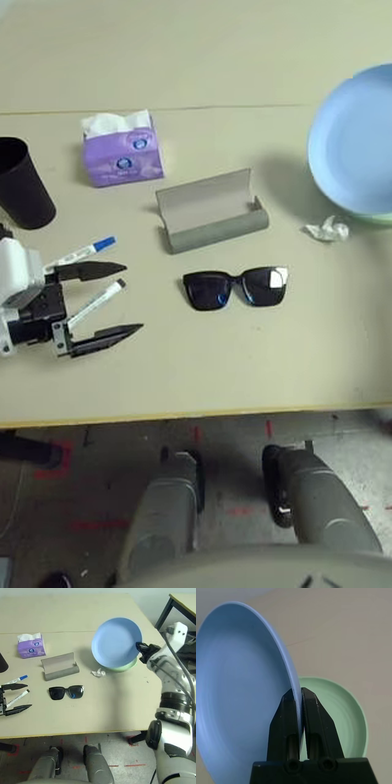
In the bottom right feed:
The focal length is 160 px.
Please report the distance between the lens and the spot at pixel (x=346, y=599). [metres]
Approx. 0.482 metres
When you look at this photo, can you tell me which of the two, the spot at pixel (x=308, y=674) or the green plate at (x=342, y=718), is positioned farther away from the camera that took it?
The spot at pixel (x=308, y=674)
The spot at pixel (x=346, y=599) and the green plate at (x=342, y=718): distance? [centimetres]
Approx. 40.5 centimetres
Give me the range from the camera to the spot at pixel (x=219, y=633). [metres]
Approx. 0.177 metres
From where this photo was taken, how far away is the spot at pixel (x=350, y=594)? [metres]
Approx. 0.499 metres
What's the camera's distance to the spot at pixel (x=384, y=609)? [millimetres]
Approx. 389 millimetres
